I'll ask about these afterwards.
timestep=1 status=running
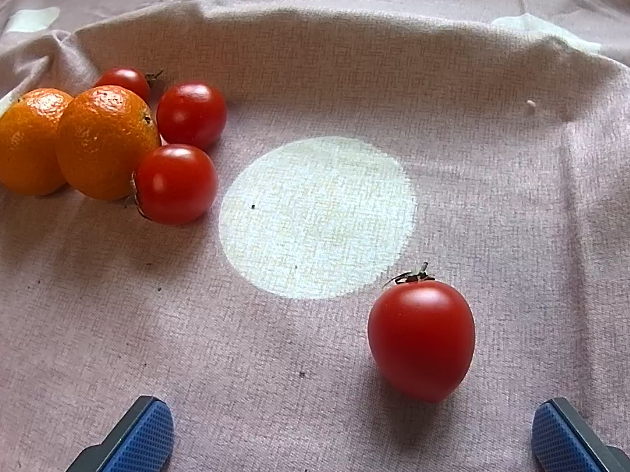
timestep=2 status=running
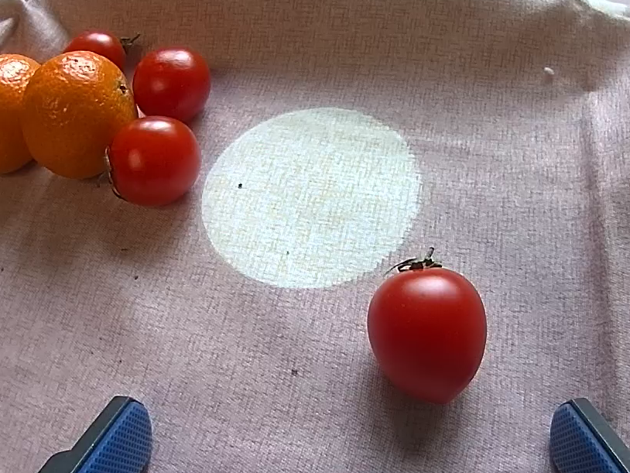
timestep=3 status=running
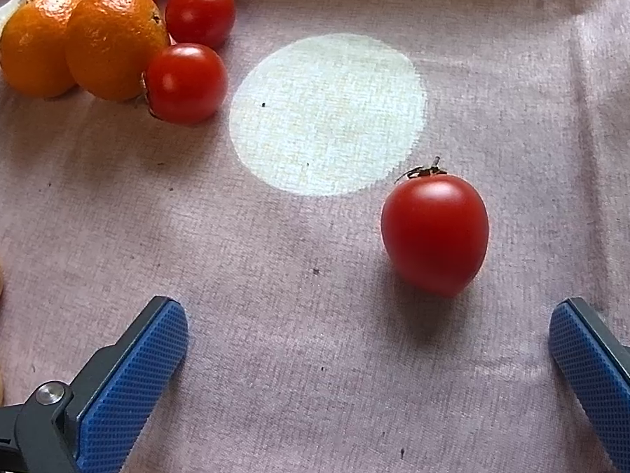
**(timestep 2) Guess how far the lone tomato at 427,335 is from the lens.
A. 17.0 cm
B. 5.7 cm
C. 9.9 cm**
C.

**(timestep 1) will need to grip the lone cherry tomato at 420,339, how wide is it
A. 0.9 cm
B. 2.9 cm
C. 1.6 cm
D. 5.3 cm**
B.

